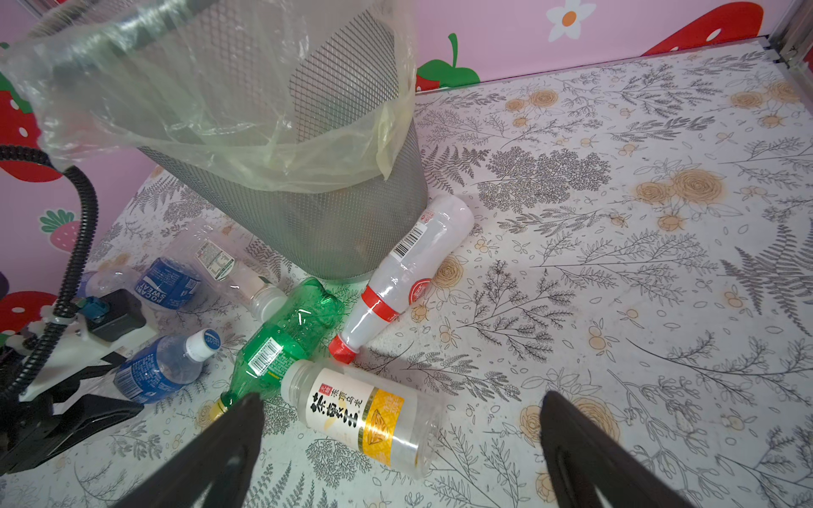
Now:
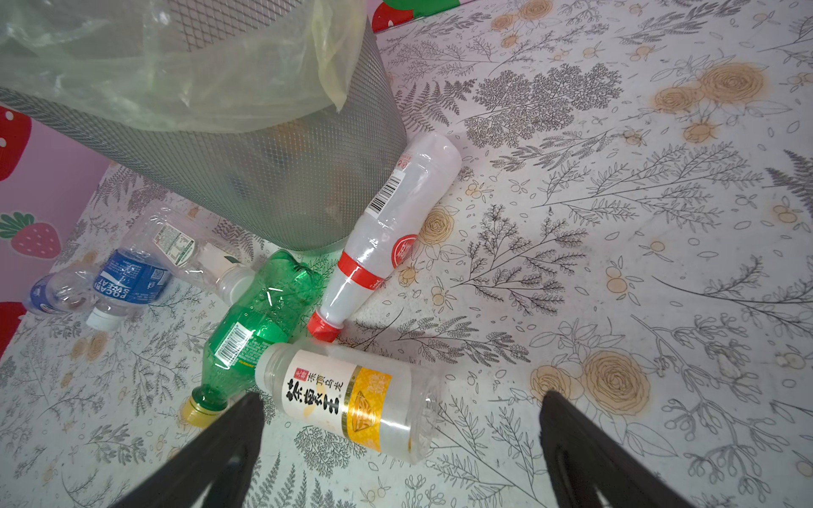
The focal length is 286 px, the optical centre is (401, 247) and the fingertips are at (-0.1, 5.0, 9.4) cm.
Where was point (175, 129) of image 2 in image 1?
[273, 189]
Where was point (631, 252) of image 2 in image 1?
[610, 316]
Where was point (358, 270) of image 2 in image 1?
[379, 303]
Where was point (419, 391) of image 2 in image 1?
[425, 416]
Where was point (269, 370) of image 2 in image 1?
[294, 383]
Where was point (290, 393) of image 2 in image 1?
[314, 405]
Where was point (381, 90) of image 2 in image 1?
[413, 157]
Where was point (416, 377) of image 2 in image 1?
[421, 404]
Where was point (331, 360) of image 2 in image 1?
[351, 380]
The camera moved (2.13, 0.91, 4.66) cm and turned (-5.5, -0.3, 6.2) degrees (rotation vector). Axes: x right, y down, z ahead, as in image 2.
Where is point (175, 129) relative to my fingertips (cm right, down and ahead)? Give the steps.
Match in image 1: (273, 189)
Lens distortion: small
Without the rotation = (273, 189) rotated by (5.5, 0.3, -6.2) degrees = (265, 175)
Disparity in x = 265 - 175 = 90 px
Pixels from centre = 265 - 401 = -136 px
Depth = (focal length * move right - pixels from centre * move ahead) / disparity = (286 * 2.13 - (-136) * 4.66) / 90 = (609.18 - (-633.76)) / 90 = 1242.94 / 90 = 13.8 cm
Right of the camera: about -11.0 cm
Down from the camera: about -5.4 cm
Offset = (right, down, depth) - fingertips = (-11.0, -5.4, 13.8) - (-0.1, 5.0, 9.4) = (-10.9, -10.4, 4.4) cm
Is that point where the fingertips would close? no
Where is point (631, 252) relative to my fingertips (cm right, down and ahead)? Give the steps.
Match in image 1: (610, 316)
Lens distortion: small
Without the rotation = (610, 316) rotated by (5.5, 0.3, -6.2) degrees = (614, 265)
Disparity in x = 614 - 631 = -17 px
Pixels from centre = 614 - 401 = 213 px
Depth = (focal length * move right - pixels from centre * move ahead) / disparity = (286 * 2.13 - 213 * 4.66) / (-17) = (609.18 - 992.58) / (-17) = -383.4 / (-17) = 22.6 cm
Right of the camera = (x - centre x) * depth / focal length = (631 - 401) * 22.6 / 286 = 18.2 cm
Down from the camera = (y - centre y) * depth / focal length = (252 - 247) * 22.6 / 286 = 0.4 cm
Offset = (right, down, depth) - fingertips = (18.2, 0.4, 22.6) - (-0.1, 5.0, 9.4) = (18.3, -4.6, 13.2) cm
Is that point where the fingertips would close? no
